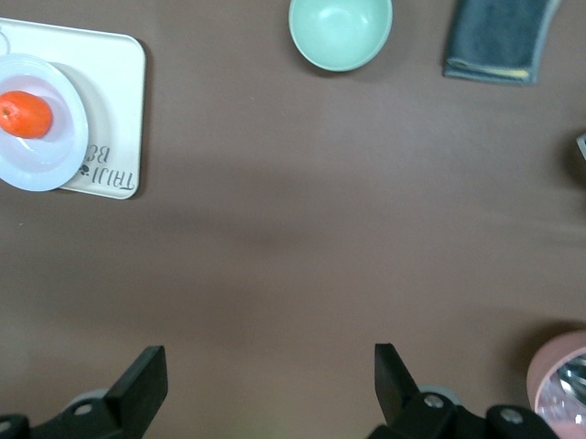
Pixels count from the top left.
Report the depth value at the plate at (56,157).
~62.2 cm
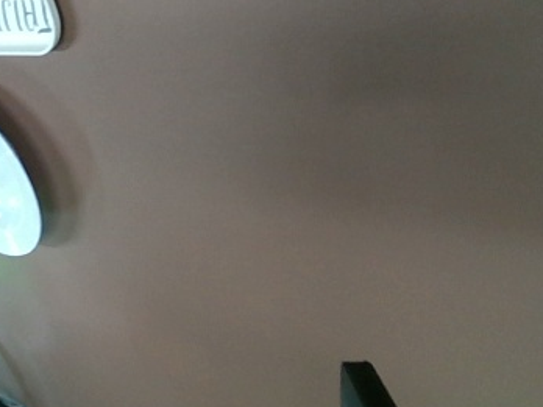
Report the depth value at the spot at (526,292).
~40.6 cm
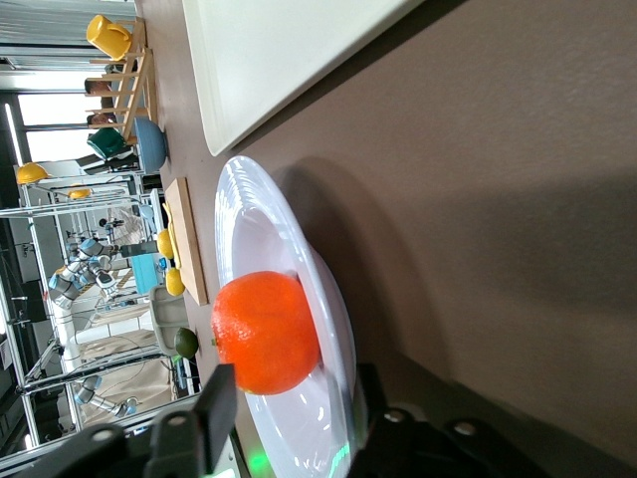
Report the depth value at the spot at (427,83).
~12.4 cm
